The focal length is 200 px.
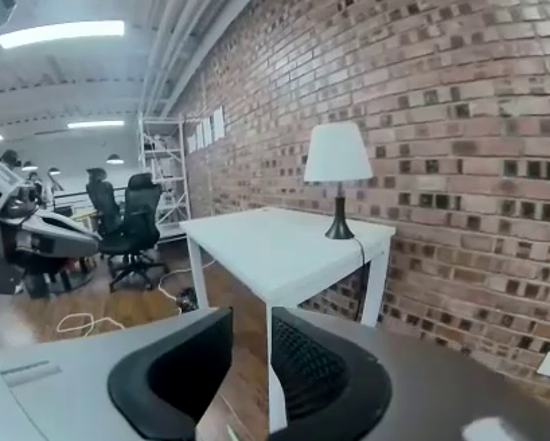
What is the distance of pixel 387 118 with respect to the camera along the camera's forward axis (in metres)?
0.681

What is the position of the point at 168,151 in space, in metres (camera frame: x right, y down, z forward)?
(-1.516, -0.993, 2.569)

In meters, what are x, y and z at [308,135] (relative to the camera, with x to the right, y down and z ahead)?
(0.179, -0.436, 0.991)

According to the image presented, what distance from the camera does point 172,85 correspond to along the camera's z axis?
291.4 centimetres

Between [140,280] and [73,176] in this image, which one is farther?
[73,176]

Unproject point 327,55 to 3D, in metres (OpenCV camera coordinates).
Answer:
(0.268, -0.770, 0.786)

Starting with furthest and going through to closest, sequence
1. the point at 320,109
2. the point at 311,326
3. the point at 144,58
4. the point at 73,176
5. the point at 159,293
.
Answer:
the point at 73,176
the point at 144,58
the point at 159,293
the point at 320,109
the point at 311,326

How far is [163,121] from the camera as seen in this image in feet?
7.924

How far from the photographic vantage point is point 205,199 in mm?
2329

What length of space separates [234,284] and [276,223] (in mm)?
1124

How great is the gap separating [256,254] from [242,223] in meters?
0.393

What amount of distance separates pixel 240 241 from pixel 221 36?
1.989 metres

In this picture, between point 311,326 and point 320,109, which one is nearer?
point 311,326

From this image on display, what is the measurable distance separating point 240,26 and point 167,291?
237.2cm

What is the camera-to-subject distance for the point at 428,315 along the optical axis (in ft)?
2.223

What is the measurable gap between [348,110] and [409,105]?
0.259 meters

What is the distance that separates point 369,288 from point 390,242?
0.201 metres

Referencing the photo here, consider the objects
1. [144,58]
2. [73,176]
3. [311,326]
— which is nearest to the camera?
[311,326]

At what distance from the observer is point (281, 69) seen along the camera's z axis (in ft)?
3.329

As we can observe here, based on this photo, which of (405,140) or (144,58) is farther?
(144,58)

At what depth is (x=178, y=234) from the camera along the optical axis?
2.890 meters

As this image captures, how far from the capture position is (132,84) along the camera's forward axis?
2.736m

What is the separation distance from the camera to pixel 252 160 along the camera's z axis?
1.416 metres
